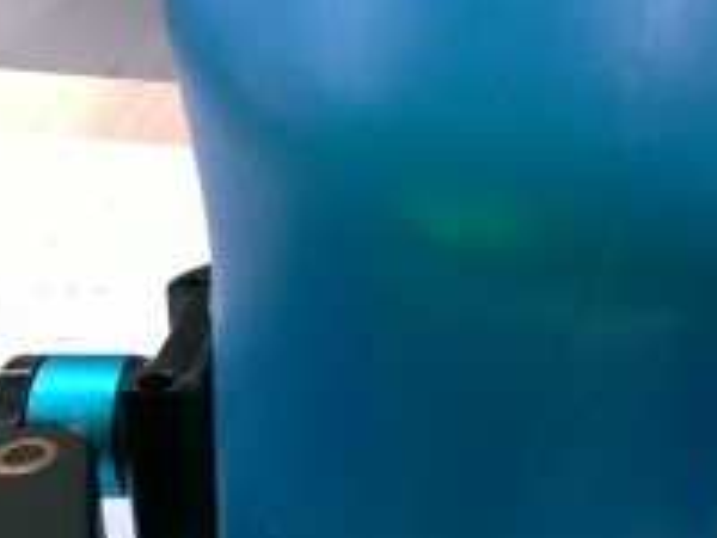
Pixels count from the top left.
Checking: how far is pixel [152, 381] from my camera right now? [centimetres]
around 8.7 cm
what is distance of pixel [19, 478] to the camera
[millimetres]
around 69 mm
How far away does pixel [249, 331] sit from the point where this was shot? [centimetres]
around 6.3 cm
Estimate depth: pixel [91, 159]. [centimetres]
around 34.9 cm
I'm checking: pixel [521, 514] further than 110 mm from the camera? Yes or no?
no
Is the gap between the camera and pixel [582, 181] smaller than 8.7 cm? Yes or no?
yes
